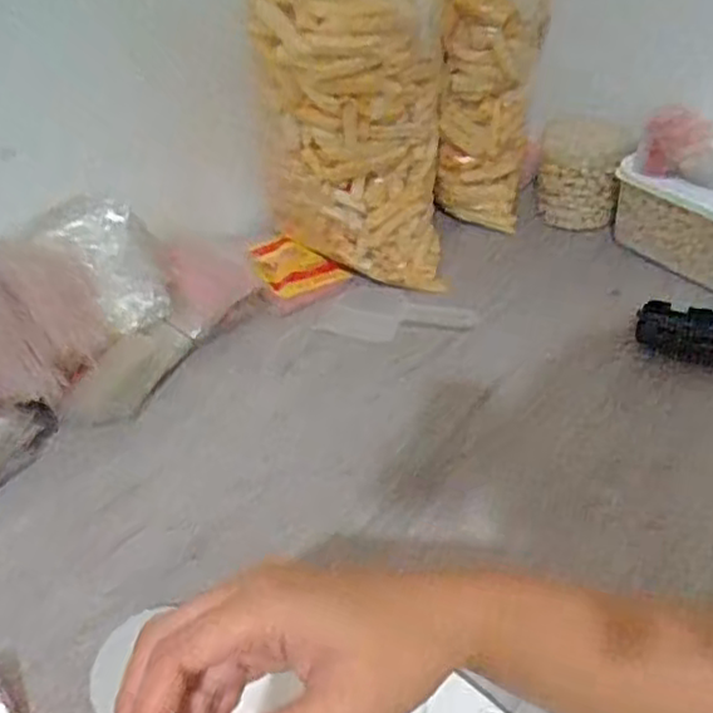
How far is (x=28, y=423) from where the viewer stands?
2.071 feet

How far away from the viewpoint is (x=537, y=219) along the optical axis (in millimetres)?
848

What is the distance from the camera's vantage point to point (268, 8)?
639 mm

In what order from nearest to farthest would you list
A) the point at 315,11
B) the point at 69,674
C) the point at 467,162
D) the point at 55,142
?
the point at 69,674, the point at 315,11, the point at 55,142, the point at 467,162

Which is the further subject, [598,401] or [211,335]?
[211,335]

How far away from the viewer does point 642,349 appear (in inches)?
26.88

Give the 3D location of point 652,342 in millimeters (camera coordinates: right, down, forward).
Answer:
(272, -13, 684)

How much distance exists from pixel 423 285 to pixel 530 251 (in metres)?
0.15

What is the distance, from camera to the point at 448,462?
0.65m

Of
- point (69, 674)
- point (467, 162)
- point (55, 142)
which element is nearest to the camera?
point (69, 674)

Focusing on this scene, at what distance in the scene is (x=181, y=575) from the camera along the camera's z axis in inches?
22.91

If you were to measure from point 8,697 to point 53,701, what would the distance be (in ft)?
0.12

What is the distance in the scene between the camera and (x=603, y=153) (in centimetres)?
77.8

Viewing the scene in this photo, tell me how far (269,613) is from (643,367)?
20.51 inches

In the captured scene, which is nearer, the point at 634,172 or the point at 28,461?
the point at 28,461

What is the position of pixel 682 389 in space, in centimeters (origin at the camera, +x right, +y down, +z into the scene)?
(29.3, 3.0, 66.8)

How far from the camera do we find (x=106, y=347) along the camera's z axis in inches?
26.89

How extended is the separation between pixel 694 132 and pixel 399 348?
35.1cm

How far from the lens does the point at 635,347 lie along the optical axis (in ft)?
2.24

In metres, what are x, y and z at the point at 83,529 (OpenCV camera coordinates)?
(-0.223, 0.141, 0.615)

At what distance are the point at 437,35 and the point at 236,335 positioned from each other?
0.34 meters

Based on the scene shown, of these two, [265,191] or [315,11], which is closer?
[315,11]
